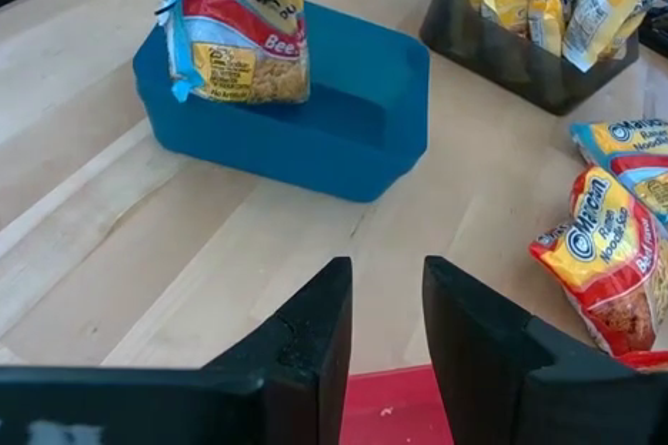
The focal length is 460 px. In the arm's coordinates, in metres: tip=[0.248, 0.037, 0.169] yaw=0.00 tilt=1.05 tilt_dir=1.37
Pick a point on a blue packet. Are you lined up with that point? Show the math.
Blue packet: pixel (229, 37)
Spot straight below the gripper: (255, 426)
Error right in the picture ≈ -0.054 m
Error up in the picture ≈ 0.187 m
Picture right, in the arm's axes = (cos(yaw), sin(yaw)) = (cos(0.00), sin(0.00)) = (1.000, 0.000)
Picture up, in the arm's axes = (-sin(yaw), cos(yaw)) = (0.000, 1.000)
Move = error right * picture right + error up * picture up = -0.054 * (1.000, 0.000) + 0.187 * (0.000, 1.000) = (-0.054, 0.187) m
Goal = tip + move = (0.248, 0.037) + (-0.054, 0.187) = (0.194, 0.224) m
Distance to move = sqrt((-0.054)^2 + 0.187^2) = 0.195 m
Lined up (within 0.02 m)? 0.195 >= 0.02, so no
